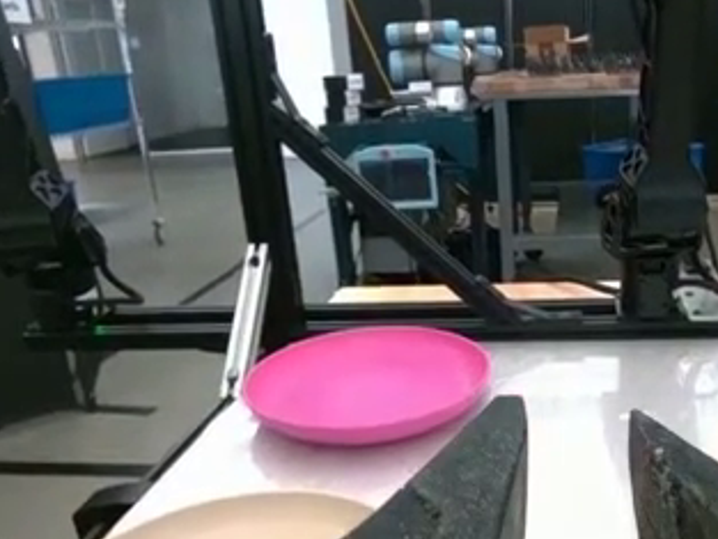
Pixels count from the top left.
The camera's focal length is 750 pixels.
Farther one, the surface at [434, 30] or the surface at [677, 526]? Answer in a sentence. Of the surface at [434, 30] and the surface at [677, 526], the more distant from the viewpoint is the surface at [434, 30].
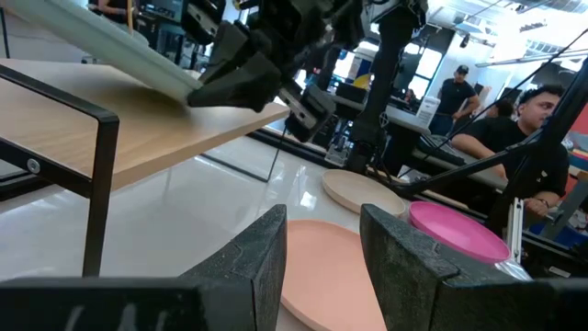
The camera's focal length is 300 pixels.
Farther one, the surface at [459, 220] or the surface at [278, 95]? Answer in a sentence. Of the surface at [459, 220] and the surface at [278, 95], the more distant from the viewpoint is the surface at [459, 220].
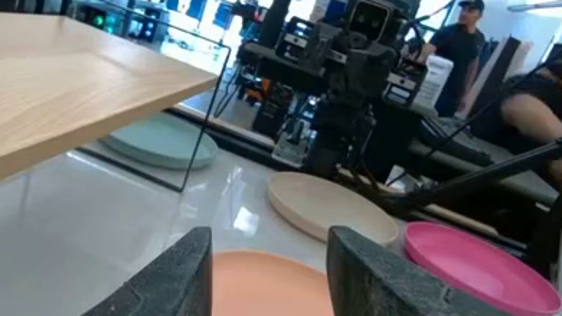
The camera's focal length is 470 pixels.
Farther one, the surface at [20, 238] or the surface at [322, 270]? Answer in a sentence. Of the surface at [20, 238] and the surface at [322, 270], the more distant from the viewpoint is the surface at [322, 270].
